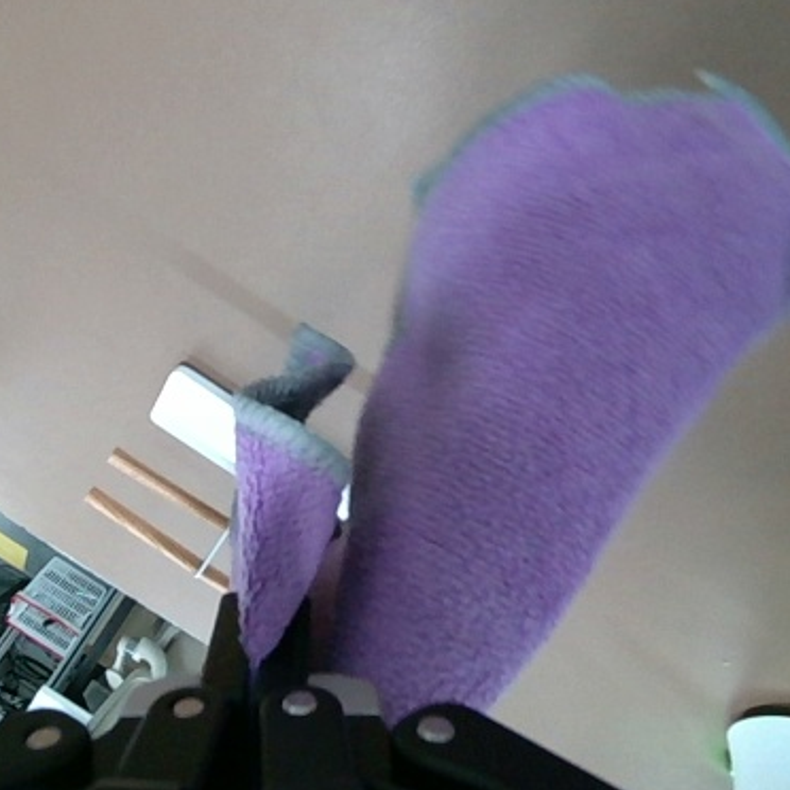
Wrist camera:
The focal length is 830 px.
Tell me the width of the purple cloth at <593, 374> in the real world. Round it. roughly 7 cm
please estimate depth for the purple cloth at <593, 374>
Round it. roughly 17 cm
